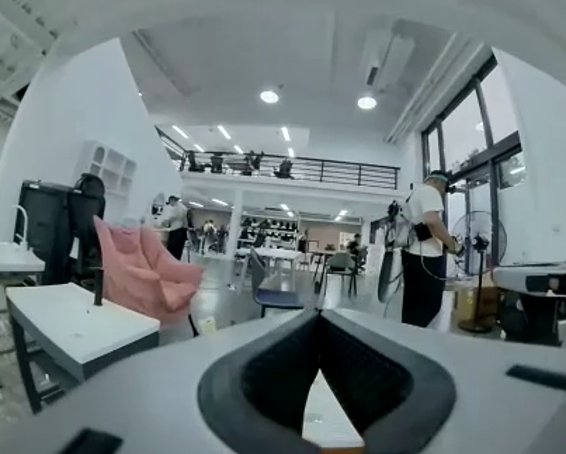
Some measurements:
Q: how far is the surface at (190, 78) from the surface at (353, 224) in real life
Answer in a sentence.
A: distance from the surface at (353, 224) to the surface at (190, 78) is roughly 7.37m
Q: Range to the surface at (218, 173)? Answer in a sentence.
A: In camera coordinates, the surface at (218, 173) has a depth of 6.90m.
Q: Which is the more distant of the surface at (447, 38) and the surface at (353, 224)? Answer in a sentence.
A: When the surface at (447, 38) and the surface at (353, 224) are compared by camera distance, the farther is the surface at (353, 224).
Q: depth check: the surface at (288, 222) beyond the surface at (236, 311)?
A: Yes.
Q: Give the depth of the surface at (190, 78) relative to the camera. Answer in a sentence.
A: The depth at the surface at (190, 78) is 5.74m.
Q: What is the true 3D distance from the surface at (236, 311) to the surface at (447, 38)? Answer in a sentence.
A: The real-world distance between the surface at (236, 311) and the surface at (447, 38) is approximately 6.27m.
